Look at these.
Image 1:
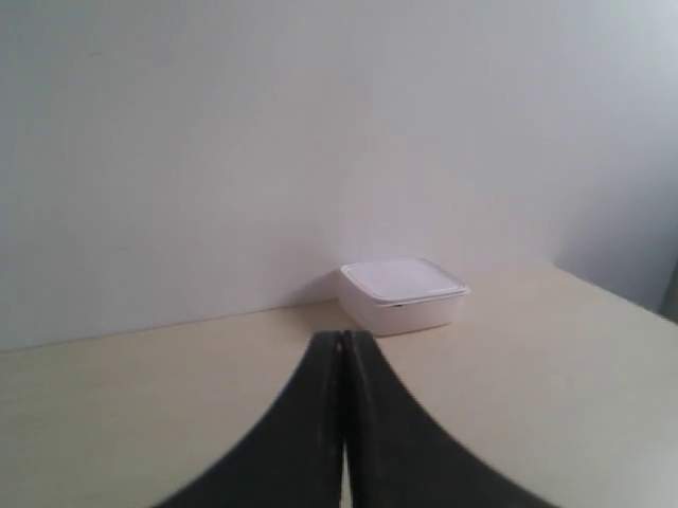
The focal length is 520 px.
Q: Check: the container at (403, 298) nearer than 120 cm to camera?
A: yes
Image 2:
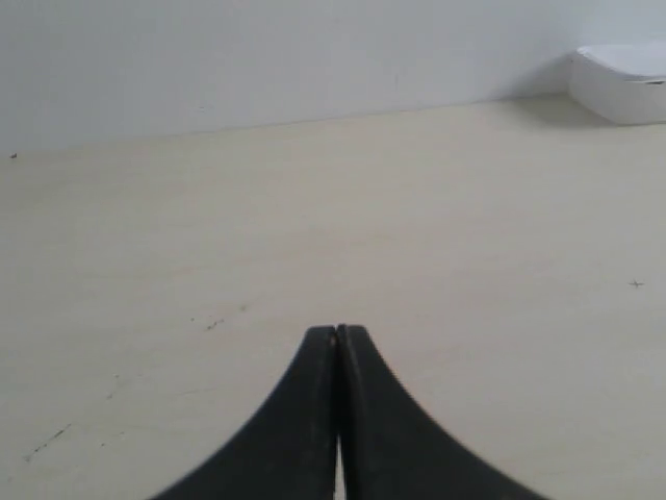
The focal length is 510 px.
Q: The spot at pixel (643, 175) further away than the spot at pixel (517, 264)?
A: yes
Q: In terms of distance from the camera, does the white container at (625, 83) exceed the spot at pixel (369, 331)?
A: yes
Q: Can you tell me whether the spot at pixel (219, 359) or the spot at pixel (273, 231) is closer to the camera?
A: spot at pixel (219, 359)
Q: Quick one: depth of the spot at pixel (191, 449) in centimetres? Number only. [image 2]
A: 28.9
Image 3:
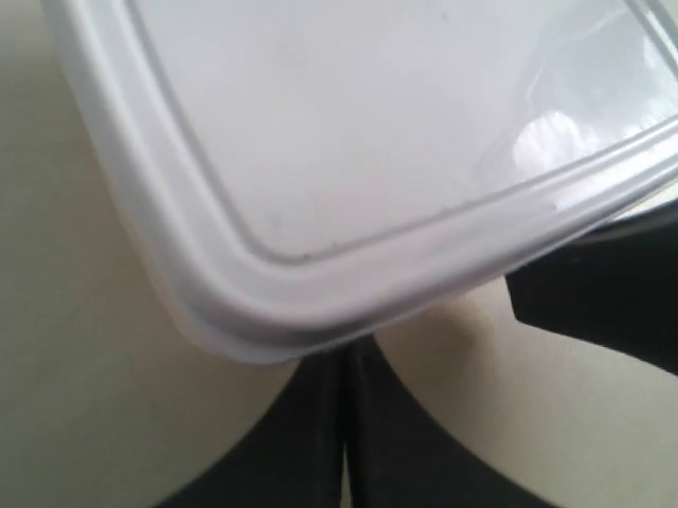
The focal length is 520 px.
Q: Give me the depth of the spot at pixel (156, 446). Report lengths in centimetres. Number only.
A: 14.0
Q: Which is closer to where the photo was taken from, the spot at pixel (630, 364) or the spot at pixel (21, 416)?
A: spot at pixel (21, 416)
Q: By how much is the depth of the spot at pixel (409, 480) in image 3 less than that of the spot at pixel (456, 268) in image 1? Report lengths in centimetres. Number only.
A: 89.7
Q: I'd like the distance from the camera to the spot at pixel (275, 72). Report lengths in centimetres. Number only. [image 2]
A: 63.3
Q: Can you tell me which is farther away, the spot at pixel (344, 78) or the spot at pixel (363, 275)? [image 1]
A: spot at pixel (363, 275)
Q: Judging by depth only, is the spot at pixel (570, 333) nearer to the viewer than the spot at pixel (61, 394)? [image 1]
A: no
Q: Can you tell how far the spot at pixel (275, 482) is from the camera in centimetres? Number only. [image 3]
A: 6.3
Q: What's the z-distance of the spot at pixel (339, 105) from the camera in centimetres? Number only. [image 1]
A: 71.3
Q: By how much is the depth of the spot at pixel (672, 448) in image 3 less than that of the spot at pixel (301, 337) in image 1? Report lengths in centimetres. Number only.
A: 53.8
